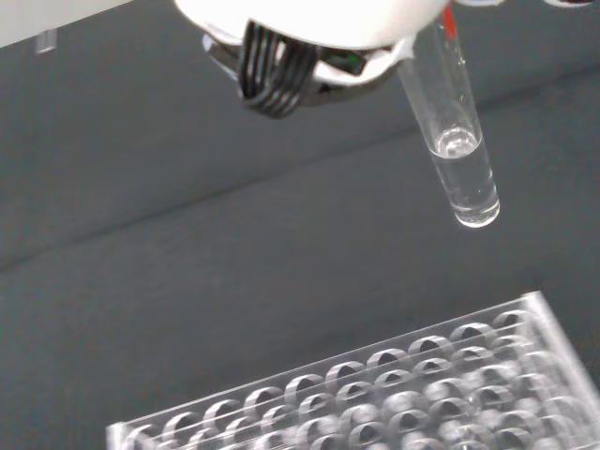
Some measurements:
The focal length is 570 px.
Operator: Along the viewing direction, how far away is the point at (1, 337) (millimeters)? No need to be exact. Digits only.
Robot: 458
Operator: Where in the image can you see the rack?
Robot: (394, 390)
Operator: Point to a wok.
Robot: Not found.
